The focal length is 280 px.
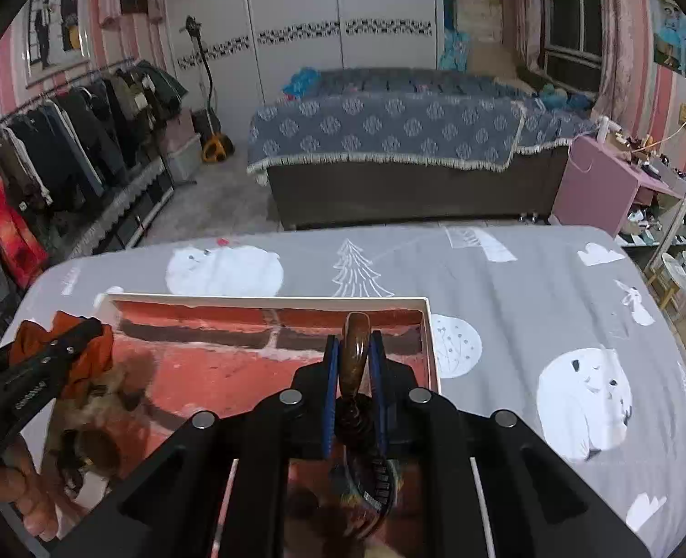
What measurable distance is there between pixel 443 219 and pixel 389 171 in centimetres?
43.4

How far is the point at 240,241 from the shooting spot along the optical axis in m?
0.312

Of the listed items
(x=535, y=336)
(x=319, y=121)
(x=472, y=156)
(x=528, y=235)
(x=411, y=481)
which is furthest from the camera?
(x=472, y=156)

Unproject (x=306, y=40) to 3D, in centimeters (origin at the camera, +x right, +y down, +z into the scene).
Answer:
(-39.4, -246.3, 212.4)

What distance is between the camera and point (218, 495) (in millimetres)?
51

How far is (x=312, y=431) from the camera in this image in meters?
0.067

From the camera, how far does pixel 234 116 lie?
2.690m

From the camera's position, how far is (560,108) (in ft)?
3.892

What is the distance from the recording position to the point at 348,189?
1.297 metres

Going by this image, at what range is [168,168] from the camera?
6.890 ft

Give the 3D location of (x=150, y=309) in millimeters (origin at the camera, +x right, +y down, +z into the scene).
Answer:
(-194, 32, 237)

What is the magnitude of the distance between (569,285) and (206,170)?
294.3 cm

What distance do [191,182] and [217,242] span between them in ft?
8.214

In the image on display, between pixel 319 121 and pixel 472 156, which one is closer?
pixel 319 121

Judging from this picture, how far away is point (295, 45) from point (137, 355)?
3184 mm

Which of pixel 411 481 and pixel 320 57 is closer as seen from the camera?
pixel 411 481

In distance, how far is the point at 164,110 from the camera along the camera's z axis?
1.615m
